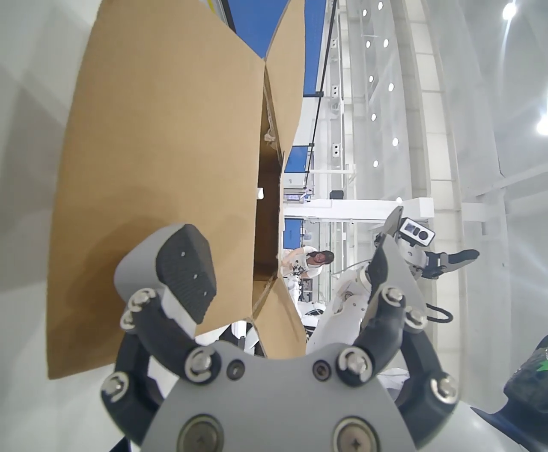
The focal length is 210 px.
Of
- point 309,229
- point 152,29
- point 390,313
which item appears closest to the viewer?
point 390,313

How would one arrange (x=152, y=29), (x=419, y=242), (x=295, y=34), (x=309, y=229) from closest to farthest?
(x=152, y=29) → (x=295, y=34) → (x=419, y=242) → (x=309, y=229)

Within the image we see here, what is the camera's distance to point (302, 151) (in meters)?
4.166

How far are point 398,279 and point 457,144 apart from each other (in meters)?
5.532

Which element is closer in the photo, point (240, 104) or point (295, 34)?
point (240, 104)

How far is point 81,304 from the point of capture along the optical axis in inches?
3.42

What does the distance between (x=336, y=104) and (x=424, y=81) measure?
237.5 centimetres

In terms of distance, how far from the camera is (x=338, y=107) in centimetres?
606.0

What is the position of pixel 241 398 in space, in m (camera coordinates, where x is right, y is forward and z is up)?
(-0.010, 0.051, -0.045)

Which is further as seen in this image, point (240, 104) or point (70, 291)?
point (240, 104)

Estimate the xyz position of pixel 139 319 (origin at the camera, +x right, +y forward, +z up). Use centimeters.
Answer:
(-4.7, 6.6, -3.1)

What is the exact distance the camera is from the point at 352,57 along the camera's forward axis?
601.7 centimetres

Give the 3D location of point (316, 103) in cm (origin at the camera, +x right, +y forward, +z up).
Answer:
(52.2, 291.7, 176.7)

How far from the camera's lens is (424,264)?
1.060 ft

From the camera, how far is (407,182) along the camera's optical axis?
188.19 inches

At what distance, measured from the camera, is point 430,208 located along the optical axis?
4.180 m

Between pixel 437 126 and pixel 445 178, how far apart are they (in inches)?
44.30

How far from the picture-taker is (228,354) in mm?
60

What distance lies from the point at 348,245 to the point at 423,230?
6574 mm

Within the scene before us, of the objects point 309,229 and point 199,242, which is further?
point 309,229

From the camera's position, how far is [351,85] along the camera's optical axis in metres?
6.107

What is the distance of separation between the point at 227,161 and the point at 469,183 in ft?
17.194

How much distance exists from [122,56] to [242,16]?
2690 millimetres
